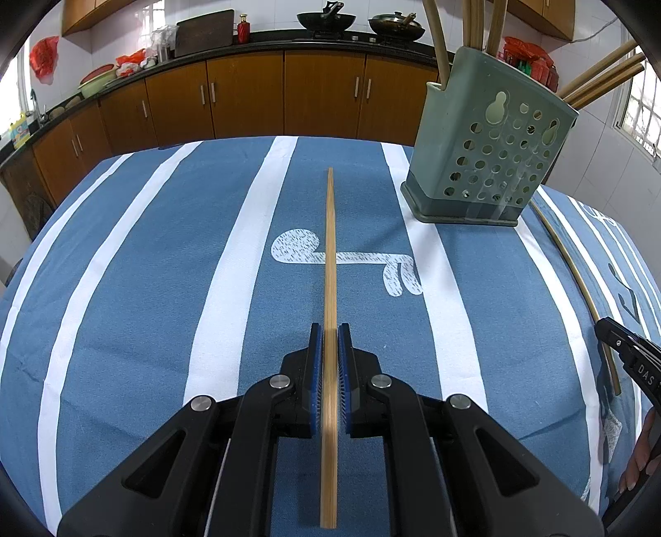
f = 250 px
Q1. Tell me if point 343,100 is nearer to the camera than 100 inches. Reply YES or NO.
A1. YES

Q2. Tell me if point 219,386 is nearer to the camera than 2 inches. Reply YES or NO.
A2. NO

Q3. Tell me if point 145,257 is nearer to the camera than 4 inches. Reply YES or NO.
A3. NO

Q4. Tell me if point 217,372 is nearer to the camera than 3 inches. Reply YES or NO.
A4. NO

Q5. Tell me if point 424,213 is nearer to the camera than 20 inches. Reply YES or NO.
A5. YES

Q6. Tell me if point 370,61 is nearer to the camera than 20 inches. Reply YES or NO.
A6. NO

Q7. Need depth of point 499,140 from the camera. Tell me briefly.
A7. The estimated depth of point 499,140 from the camera is 5.4 inches.

